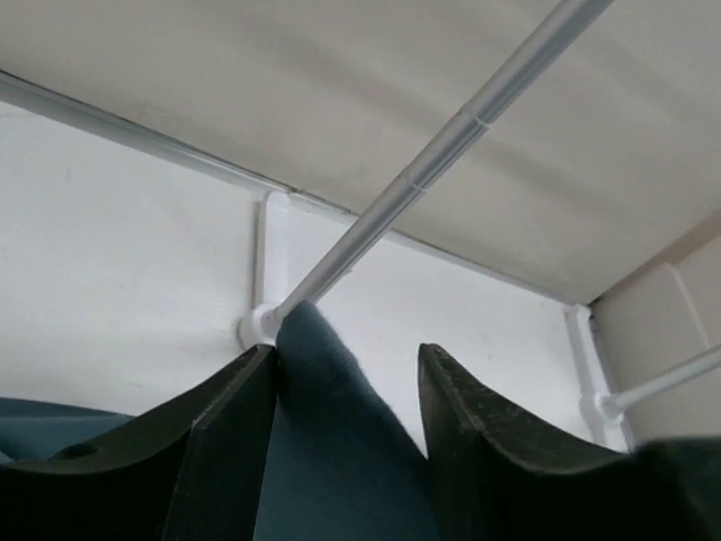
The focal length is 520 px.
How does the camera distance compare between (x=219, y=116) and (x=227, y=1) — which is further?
(x=219, y=116)

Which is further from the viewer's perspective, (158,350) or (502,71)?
(158,350)

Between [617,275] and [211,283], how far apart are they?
71.4cm

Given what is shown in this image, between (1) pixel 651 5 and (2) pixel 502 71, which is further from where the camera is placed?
(1) pixel 651 5

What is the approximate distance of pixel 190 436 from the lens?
0.080 m

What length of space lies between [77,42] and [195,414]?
570 millimetres

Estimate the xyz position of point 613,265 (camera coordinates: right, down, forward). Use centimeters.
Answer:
(43.8, -0.8, 88.5)

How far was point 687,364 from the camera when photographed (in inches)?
25.39

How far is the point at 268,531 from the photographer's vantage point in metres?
0.171

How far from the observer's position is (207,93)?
58.2 cm

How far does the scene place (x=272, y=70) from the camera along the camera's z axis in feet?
1.863

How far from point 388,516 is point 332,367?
44 mm

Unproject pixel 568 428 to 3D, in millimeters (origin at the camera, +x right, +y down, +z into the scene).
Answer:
(294, 222, 712)

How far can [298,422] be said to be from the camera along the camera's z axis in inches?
6.13

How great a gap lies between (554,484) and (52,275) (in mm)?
501

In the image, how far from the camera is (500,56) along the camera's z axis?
572 mm

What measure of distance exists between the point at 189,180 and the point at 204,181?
0.063ft

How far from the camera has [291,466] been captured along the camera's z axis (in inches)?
6.28

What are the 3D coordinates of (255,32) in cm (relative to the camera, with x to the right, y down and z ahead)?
(-10.7, -24.1, 53.3)

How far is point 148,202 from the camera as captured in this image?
0.551m

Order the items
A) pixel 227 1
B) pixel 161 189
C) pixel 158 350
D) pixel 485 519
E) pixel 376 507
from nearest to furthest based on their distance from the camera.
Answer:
pixel 485 519 → pixel 376 507 → pixel 158 350 → pixel 227 1 → pixel 161 189

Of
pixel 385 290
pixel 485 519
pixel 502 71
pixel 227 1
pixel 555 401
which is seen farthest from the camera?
pixel 555 401

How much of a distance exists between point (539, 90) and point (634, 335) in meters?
0.497
